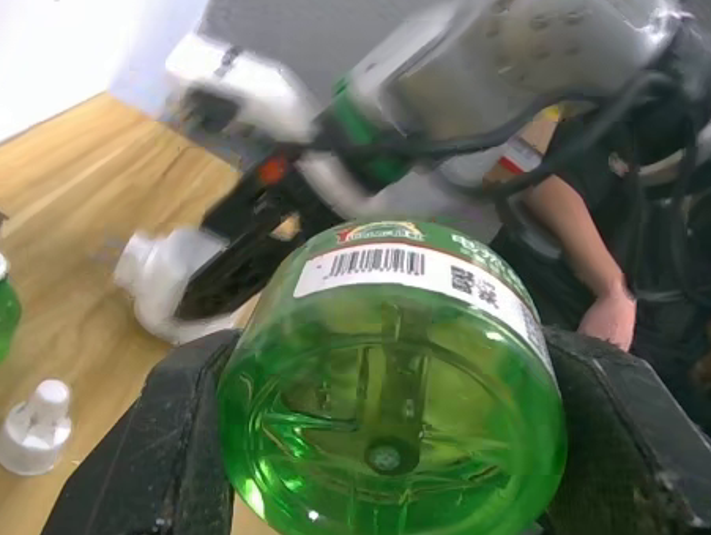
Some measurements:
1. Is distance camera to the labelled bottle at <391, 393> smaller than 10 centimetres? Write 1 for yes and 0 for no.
1
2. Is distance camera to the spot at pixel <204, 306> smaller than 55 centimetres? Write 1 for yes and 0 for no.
1
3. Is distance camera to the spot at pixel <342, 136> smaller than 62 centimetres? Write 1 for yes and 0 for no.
1
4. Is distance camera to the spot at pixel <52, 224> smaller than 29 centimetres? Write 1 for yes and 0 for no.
0
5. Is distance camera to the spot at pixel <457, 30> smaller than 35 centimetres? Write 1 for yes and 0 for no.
1
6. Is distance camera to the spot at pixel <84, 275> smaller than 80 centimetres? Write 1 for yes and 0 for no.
1
